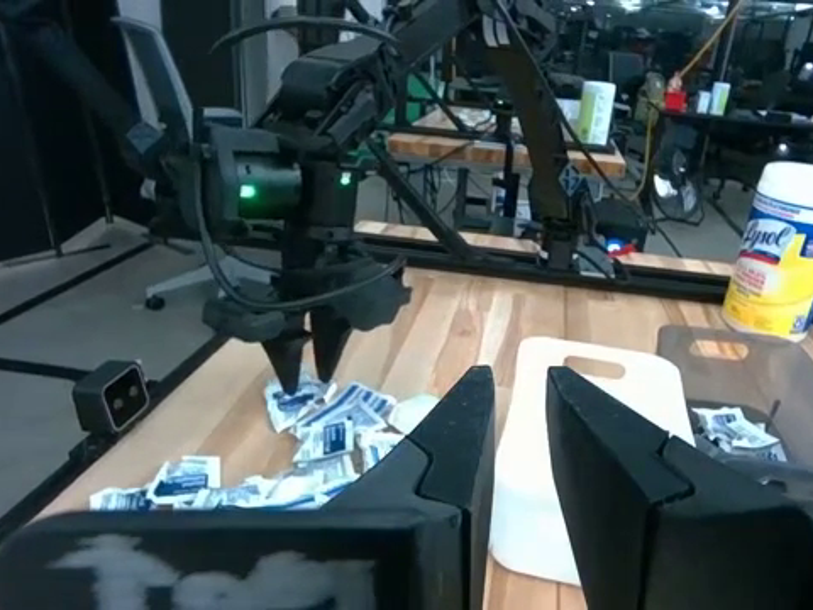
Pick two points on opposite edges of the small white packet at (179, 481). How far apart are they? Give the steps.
True size ≈ 4.8 cm
Endpoints: (153, 481), (219, 481)
Size in pixels = 219 − 153 = 66 px
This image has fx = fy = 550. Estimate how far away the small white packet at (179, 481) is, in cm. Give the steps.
Distance from the camera = focal length × true size / size in pixels = 550 × 4.8 / 66 = 40.0 cm
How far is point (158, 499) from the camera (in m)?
0.40
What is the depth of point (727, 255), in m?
3.29
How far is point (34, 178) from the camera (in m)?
2.63
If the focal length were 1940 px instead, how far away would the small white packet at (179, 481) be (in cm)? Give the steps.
Distance from the camera = focal length × true size / size in pixels = 1940 × 4.8 / 66 = 141.1 cm
